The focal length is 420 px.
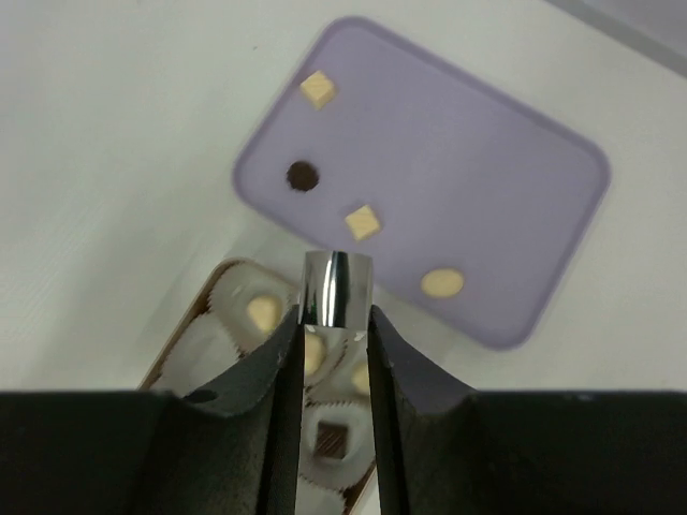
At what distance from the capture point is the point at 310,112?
0.404 m

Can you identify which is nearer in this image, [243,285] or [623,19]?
[243,285]

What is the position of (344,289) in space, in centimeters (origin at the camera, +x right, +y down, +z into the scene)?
(0.1, 1.0, 13.4)

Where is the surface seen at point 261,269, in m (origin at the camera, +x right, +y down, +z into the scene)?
(-0.064, 0.009, 0.338)

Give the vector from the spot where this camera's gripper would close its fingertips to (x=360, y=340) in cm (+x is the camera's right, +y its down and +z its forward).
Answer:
(1.8, 4.8, 20.4)

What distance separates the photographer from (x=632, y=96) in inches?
16.17

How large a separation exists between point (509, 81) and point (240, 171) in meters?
0.277

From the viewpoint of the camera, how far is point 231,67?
0.413 meters

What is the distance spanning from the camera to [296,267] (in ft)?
1.255

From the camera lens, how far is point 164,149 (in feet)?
1.310

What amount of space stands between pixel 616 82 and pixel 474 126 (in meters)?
0.153

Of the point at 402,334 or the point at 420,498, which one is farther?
the point at 402,334

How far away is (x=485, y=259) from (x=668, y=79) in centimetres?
26.5

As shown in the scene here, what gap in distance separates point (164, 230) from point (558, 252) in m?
0.364

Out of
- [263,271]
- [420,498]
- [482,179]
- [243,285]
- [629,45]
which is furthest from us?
[629,45]

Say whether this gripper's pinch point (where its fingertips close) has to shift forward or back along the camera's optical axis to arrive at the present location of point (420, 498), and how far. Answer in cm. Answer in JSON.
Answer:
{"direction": "back", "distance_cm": 8.7}

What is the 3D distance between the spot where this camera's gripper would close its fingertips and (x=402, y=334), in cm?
23.7

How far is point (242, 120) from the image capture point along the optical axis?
40.4 cm

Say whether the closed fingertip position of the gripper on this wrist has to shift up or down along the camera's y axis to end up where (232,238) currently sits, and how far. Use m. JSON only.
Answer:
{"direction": "up", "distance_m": 0.039}

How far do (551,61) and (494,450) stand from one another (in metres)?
0.479

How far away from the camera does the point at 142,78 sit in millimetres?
411

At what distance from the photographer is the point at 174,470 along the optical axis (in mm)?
39

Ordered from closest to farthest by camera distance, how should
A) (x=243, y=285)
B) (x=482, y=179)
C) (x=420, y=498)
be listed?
(x=420, y=498) < (x=243, y=285) < (x=482, y=179)

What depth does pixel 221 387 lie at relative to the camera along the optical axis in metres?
0.080

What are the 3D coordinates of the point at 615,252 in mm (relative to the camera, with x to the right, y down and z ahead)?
(255, -6, 386)

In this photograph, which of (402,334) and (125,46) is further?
(125,46)

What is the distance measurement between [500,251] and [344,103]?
0.204 m
